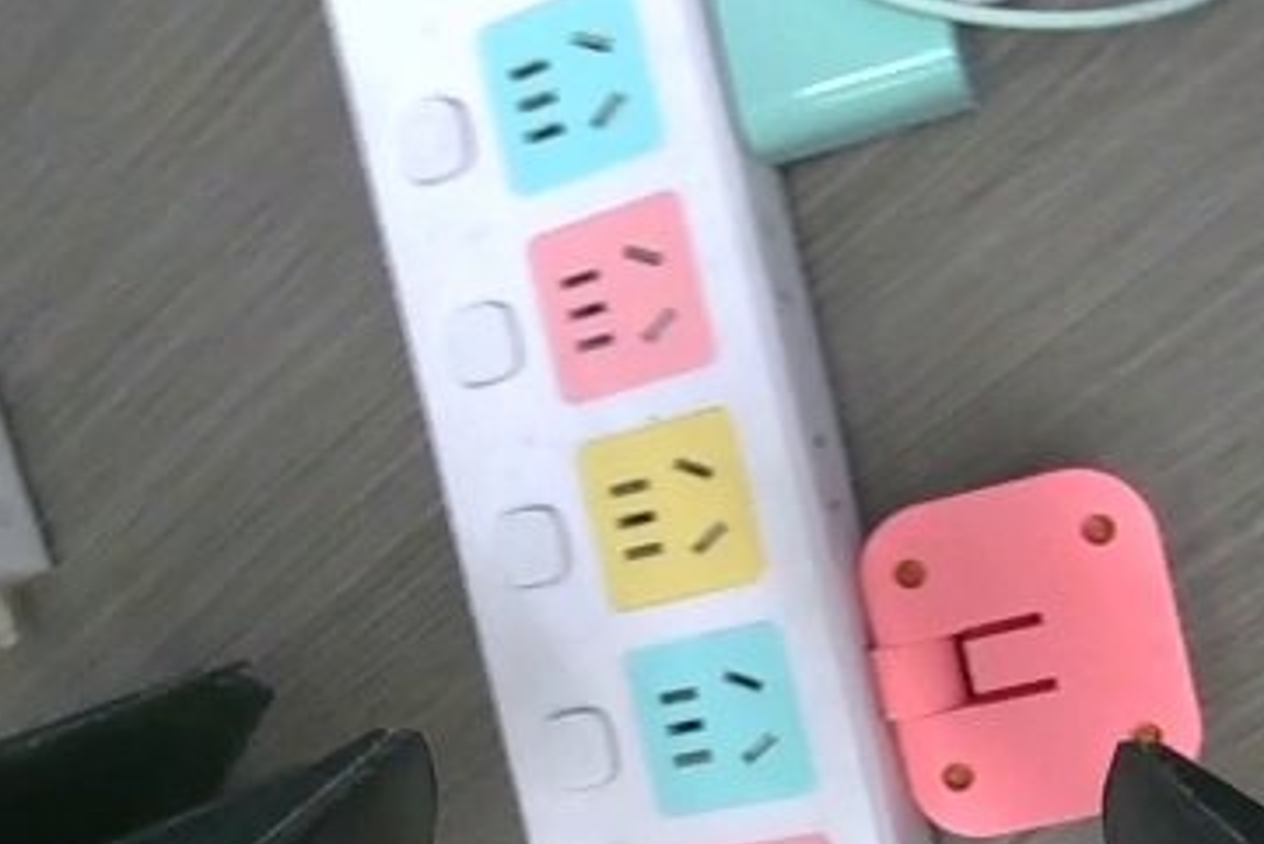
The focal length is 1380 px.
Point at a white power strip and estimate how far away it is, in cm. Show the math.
Position in the image: (593, 264)
Edges: (470, 585), (848, 494)
Size in the image = √((848 − 470)² + (585 − 494)²) = 389 px
Real size ≈ 7.9 cm
Depth = focal length × real size ÷ size in the image = 1380 × 7.9 ÷ 389 = 28.0 cm
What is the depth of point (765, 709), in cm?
26.4
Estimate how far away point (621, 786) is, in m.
0.275
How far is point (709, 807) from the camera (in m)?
0.270
